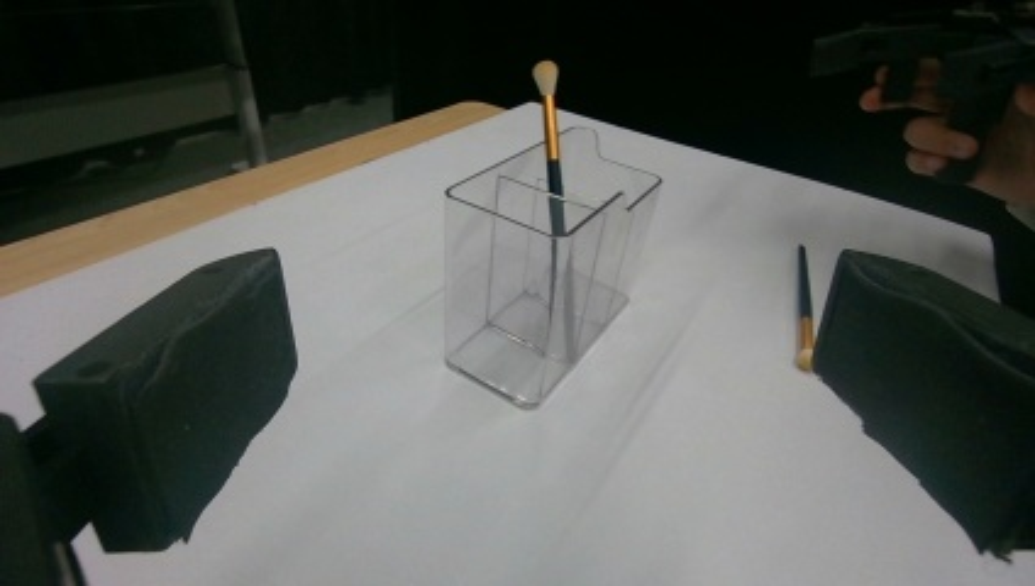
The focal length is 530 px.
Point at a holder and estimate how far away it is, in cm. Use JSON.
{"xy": [538, 274], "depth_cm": 22.4}
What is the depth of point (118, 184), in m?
1.74
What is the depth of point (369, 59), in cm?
242.9
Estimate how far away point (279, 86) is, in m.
2.17
